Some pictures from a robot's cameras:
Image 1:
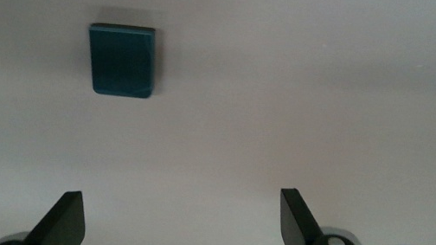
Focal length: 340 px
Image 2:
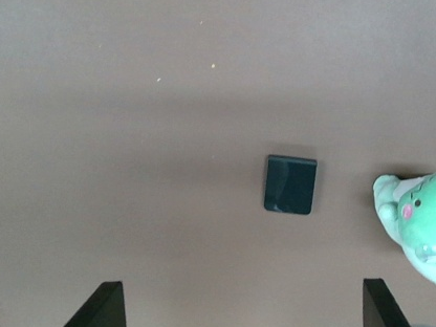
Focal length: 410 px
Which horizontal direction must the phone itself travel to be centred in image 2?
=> left
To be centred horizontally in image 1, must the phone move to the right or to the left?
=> right
